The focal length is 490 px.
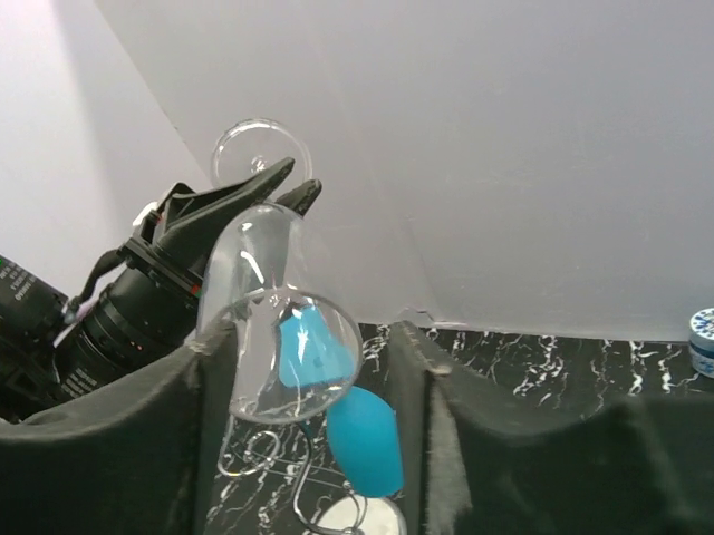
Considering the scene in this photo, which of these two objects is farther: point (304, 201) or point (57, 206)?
point (57, 206)

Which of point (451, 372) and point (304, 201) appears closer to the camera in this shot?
point (451, 372)

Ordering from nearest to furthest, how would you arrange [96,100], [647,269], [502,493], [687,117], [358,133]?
[502,493] → [687,117] → [647,269] → [358,133] → [96,100]

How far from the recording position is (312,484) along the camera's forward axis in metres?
0.752

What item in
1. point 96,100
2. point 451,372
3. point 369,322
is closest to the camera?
point 451,372

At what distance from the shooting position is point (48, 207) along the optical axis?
2.498 ft

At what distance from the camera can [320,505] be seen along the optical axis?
71.5 centimetres

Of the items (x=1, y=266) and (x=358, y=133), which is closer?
(x=1, y=266)

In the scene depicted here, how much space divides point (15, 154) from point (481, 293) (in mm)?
788

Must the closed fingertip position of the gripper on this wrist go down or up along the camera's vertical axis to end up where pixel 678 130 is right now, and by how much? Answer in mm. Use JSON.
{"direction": "up", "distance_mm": 172}

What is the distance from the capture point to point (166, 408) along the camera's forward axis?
10.0 cm

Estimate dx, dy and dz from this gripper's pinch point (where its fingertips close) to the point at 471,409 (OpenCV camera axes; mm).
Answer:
(35, 7, -60)

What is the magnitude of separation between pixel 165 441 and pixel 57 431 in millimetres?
40

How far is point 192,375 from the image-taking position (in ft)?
0.371

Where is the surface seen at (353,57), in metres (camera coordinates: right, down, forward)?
(-0.006, -0.297, 0.684)

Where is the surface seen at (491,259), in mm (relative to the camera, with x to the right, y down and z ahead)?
(216, -13, 790)

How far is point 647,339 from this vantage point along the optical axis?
0.720 meters

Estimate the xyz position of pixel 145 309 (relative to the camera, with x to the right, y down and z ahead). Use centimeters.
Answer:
(-12.2, 2.4, 27.3)

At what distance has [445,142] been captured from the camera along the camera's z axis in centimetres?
70.1

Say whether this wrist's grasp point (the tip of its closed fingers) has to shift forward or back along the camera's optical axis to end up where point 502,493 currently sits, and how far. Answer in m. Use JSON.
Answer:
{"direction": "back", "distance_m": 0.078}

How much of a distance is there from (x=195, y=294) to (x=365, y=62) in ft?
1.744

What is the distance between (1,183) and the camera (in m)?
0.712

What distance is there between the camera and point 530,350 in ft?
2.609

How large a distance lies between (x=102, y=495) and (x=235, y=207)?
188mm

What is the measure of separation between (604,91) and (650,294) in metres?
0.301

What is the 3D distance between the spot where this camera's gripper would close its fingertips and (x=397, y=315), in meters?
0.848

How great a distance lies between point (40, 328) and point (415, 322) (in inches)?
30.26
